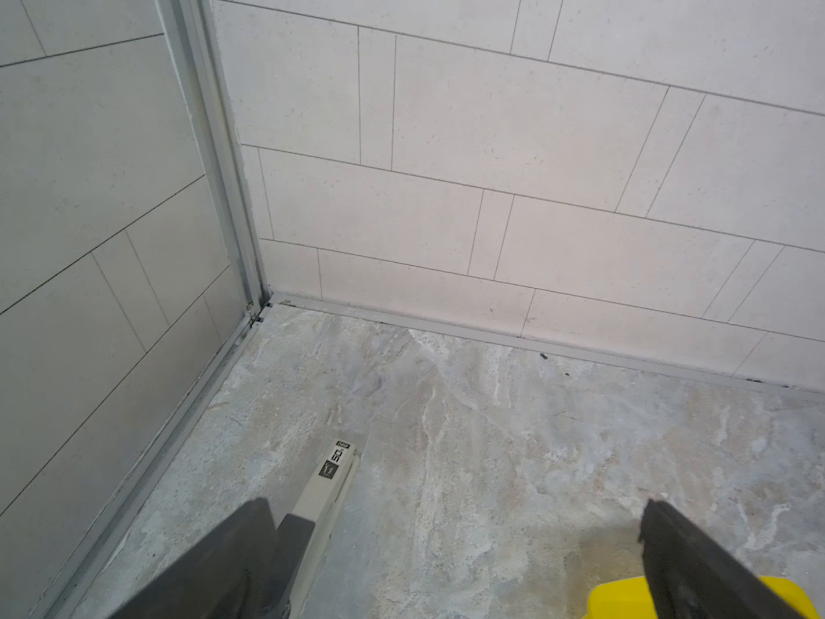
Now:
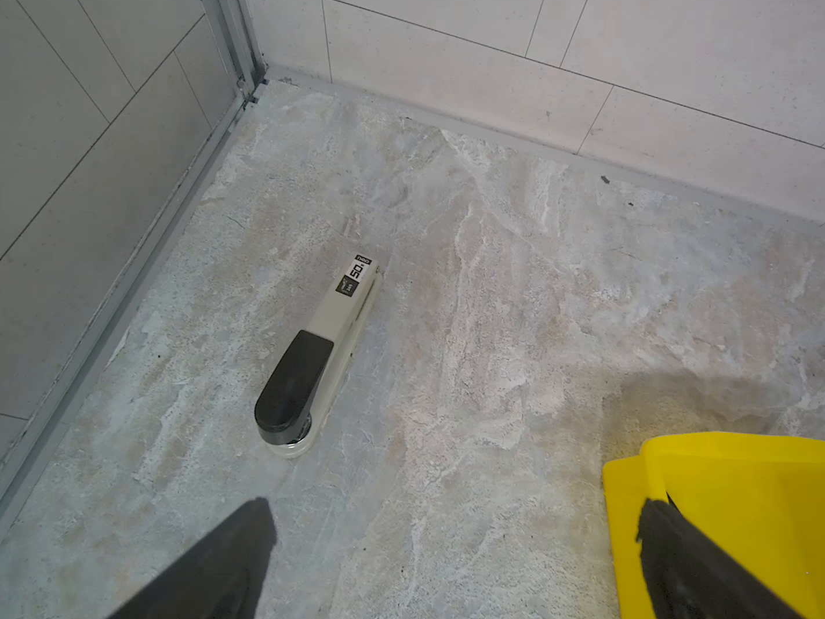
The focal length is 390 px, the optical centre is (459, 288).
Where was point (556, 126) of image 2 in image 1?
[500, 318]
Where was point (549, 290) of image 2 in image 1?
[505, 457]
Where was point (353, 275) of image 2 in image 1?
[334, 459]
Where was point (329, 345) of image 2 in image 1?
[311, 526]
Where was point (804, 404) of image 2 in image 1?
[751, 545]
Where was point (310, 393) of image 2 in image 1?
[293, 571]
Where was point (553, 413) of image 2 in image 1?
[519, 577]
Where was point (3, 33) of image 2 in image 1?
[98, 303]
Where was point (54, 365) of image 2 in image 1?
[49, 576]
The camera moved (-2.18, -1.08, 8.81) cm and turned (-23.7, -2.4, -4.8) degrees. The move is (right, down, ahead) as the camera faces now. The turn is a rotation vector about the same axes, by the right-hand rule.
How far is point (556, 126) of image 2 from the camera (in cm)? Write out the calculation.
Match in image 1: (500, 318)
Lens distortion: small, but non-square pixels can throw off triangulation
Estimated depth ≈ 44.8 cm
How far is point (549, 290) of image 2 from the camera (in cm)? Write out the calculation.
Match in image 1: (505, 457)
Lens distortion: small, but non-square pixels can throw off triangulation
Estimated depth ≈ 36.7 cm
